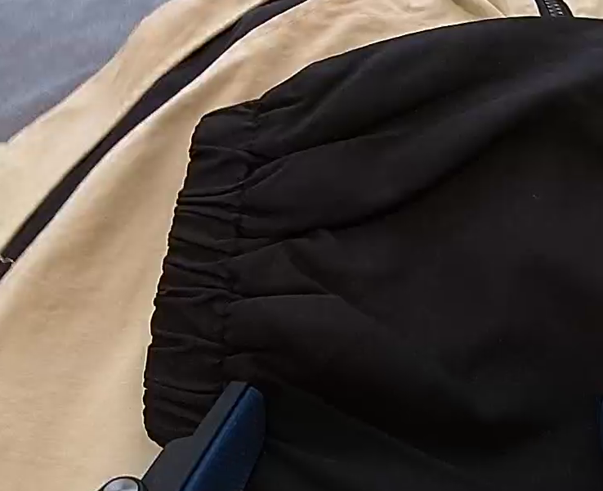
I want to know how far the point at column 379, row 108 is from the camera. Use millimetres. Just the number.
144
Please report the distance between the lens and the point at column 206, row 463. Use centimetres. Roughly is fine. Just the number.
9
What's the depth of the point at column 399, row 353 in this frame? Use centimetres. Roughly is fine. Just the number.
11
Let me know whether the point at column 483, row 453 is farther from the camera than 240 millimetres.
No.
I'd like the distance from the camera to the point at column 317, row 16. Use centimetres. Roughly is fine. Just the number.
19
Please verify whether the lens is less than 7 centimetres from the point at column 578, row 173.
No.
